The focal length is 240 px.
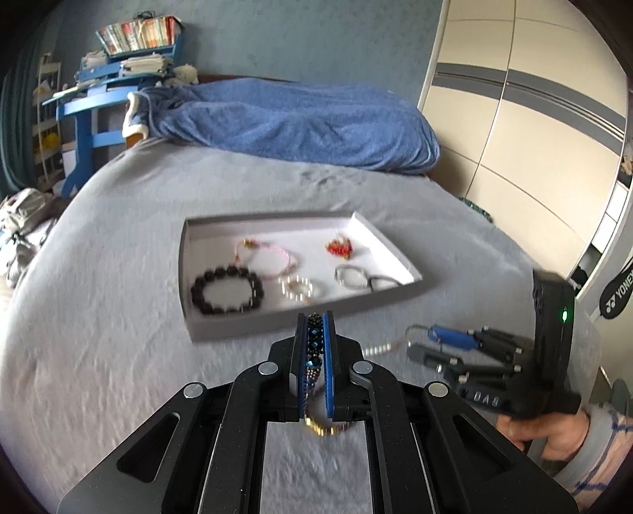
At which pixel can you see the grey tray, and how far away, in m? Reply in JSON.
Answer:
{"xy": [237, 328], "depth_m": 0.211}

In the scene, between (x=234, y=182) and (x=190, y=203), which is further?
(x=234, y=182)

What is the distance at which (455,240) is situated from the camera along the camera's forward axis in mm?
539

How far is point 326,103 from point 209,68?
3.060 ft

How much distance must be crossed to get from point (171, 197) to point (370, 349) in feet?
1.496

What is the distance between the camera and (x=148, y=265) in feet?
0.869

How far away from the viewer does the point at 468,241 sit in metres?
0.560

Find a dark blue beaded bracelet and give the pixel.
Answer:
(314, 339)

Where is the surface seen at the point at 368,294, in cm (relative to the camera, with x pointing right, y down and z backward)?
(5.7, 3.6, -26.1)

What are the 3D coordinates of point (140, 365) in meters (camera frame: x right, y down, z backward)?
(-0.161, 0.096, -0.165)

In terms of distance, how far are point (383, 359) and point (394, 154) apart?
2.975 feet

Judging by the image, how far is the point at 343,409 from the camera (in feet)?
0.198

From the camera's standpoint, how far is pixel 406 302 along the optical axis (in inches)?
12.44

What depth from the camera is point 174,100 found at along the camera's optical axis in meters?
0.731

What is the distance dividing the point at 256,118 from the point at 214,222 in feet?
2.327

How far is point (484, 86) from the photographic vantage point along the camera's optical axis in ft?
3.373

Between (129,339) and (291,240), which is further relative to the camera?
(291,240)

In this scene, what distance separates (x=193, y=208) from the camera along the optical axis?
1.331 ft

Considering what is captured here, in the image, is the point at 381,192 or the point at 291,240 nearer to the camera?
the point at 291,240
